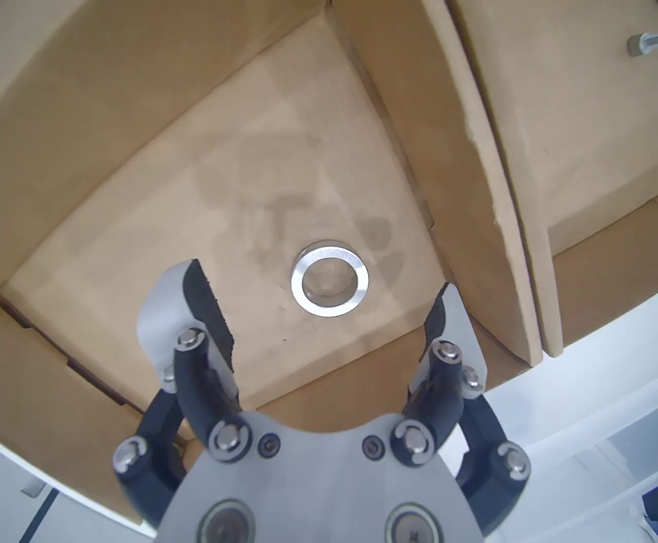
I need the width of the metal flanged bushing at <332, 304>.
~5.0 centimeters
